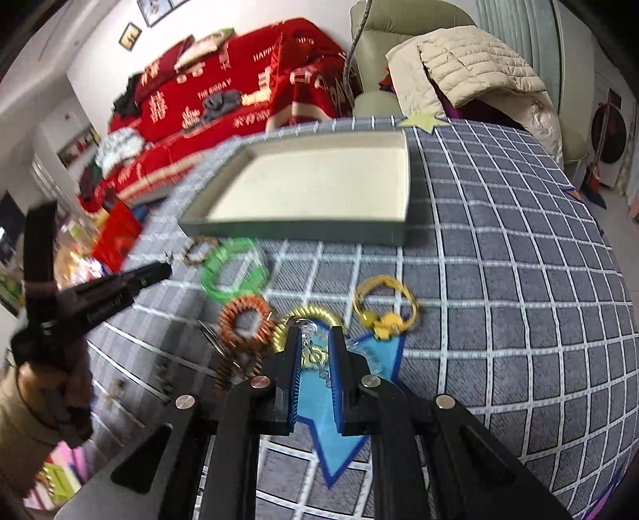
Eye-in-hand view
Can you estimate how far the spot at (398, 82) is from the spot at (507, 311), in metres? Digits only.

0.762

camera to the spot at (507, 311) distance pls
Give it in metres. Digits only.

0.155

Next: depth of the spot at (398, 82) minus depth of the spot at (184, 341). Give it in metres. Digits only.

0.345

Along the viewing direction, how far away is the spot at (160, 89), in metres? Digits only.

1.311

